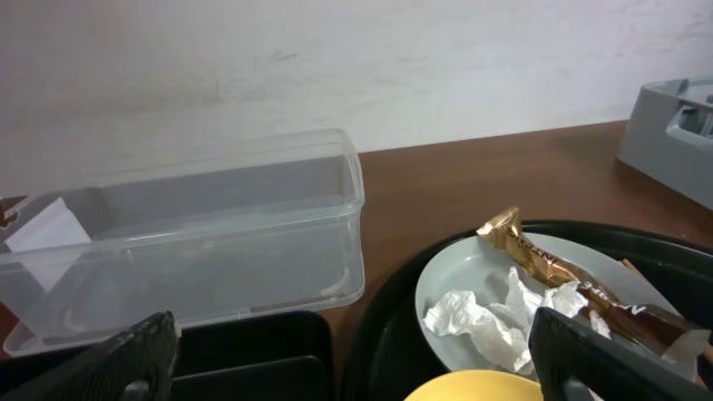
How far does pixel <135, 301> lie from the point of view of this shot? 11.9 in
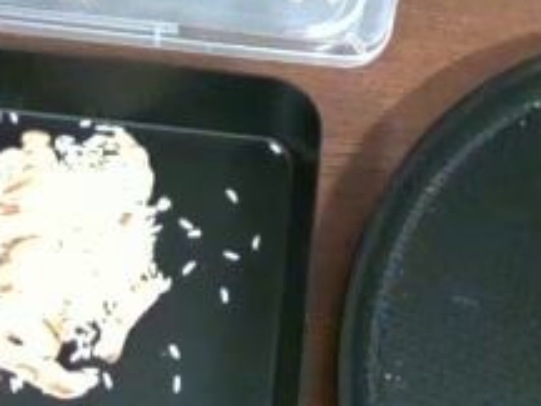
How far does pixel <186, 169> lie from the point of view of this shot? 15.0 in
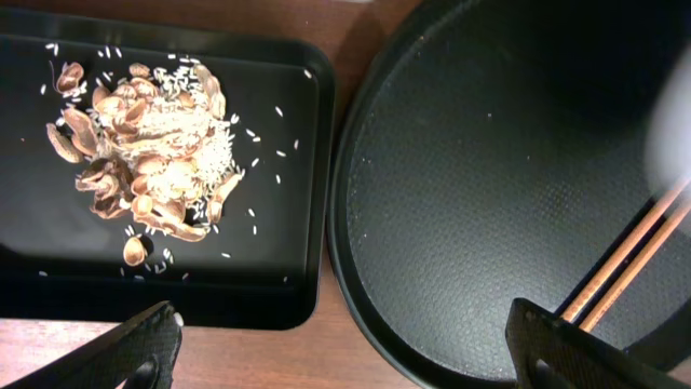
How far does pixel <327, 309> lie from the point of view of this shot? 11.2 in
